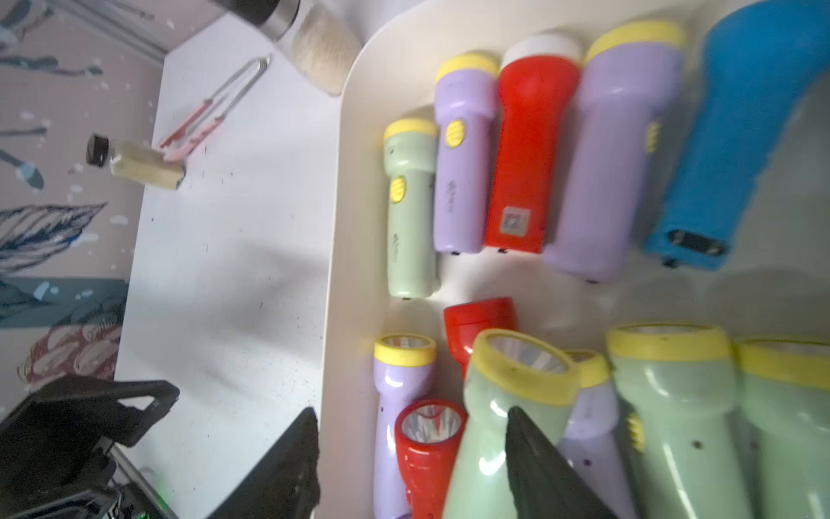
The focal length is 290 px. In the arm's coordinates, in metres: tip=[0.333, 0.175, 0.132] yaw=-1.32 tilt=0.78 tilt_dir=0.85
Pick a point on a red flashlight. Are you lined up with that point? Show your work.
Red flashlight: at (430, 422)
Going straight down, the gripper lands at: (459, 391)
Gap right in the image ≈ -0.036 m
Gap up in the image ≈ -0.031 m
Image right, in the arm's axes = (cos(yaw), sin(yaw)) = (cos(-1.32), sin(-1.32)) = (0.248, -0.969)
Image up, in the arm's axes = (-sin(yaw), cos(yaw)) = (0.969, 0.248)
Move = gap right × image right + gap up × image up = -0.036 × (0.248, -0.969) + (-0.031) × (0.969, 0.248) = (-0.039, 0.027) m
Target = tip + move = (0.333, 0.175) + (-0.039, 0.027) = (0.294, 0.202) m
Distance to move = √((-0.039)² + 0.027²) = 0.047 m
Lined up (within 0.02 m)? 0.047 ≥ 0.02, so no
